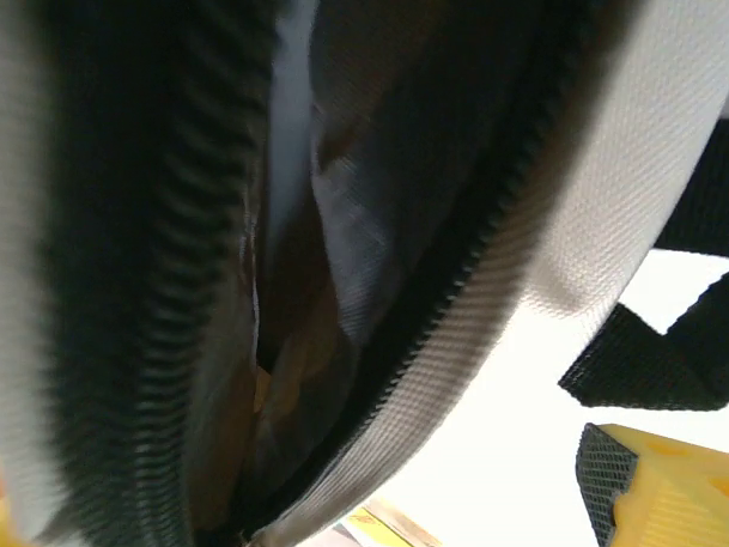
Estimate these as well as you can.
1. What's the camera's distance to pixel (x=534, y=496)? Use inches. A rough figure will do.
10 inches from the camera.
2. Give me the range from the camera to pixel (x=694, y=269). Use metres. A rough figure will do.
Roughly 0.11 metres from the viewpoint.
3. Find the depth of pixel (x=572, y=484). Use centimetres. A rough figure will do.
23 centimetres, roughly.
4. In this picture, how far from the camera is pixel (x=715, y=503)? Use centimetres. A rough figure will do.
Maybe 6 centimetres.
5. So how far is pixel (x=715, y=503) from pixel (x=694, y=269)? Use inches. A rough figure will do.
Approximately 3 inches.
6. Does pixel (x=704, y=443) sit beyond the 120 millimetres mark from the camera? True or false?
True
